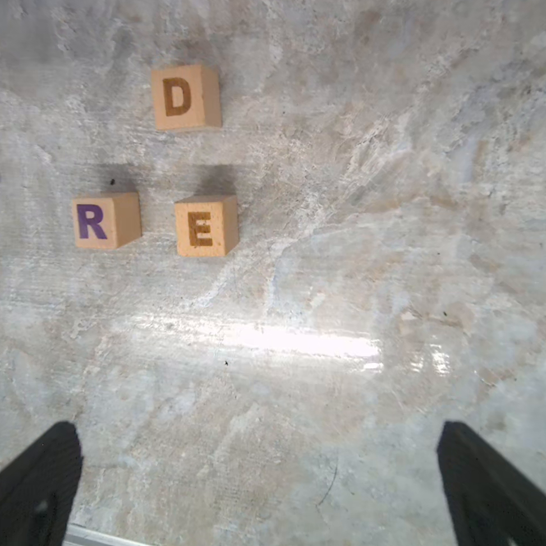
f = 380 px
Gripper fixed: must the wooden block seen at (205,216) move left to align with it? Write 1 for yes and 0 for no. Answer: 0
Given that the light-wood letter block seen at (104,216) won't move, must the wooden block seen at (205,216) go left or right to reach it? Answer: Left
